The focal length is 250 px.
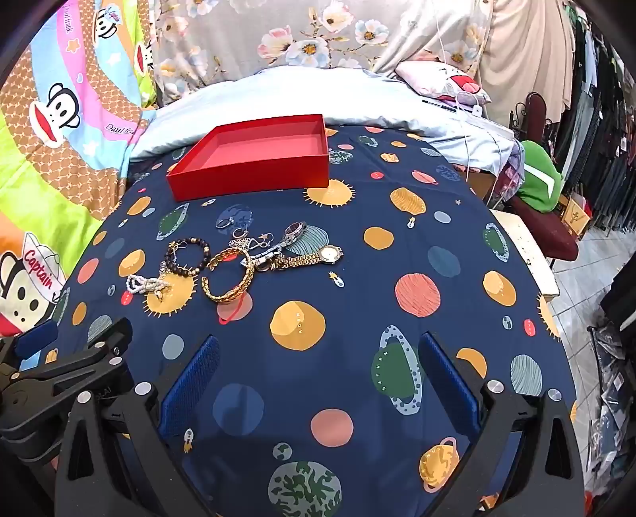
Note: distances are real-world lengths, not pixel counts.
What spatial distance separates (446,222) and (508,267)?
4.01 inches

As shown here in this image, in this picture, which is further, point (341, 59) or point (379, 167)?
point (341, 59)

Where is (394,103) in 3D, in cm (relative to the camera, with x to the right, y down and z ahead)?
(23.7, -51.8, 62.6)

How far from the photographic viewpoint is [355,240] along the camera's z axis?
267 millimetres

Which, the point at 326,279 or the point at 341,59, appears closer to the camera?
the point at 326,279

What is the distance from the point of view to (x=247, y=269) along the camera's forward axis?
0.224m

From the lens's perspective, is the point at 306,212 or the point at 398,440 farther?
the point at 306,212

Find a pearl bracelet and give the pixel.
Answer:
(145,284)

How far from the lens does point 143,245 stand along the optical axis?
276mm

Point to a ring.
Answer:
[225, 223]

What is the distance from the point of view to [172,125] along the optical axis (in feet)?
1.757

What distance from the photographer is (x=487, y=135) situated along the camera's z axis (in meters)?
0.532

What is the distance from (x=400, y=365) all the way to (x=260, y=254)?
0.168m

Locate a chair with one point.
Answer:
[547, 233]

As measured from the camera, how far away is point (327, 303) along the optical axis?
0.713ft

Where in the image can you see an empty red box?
[254,159]

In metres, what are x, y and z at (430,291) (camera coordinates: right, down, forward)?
(0.107, 0.023, 0.220)

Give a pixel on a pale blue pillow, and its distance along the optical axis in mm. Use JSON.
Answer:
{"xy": [278, 96], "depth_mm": 674}

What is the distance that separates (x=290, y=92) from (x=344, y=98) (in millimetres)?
208

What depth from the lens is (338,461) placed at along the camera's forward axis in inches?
5.19

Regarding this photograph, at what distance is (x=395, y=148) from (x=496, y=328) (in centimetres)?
39.2

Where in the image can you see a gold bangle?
[233, 278]

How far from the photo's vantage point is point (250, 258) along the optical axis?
0.233 m
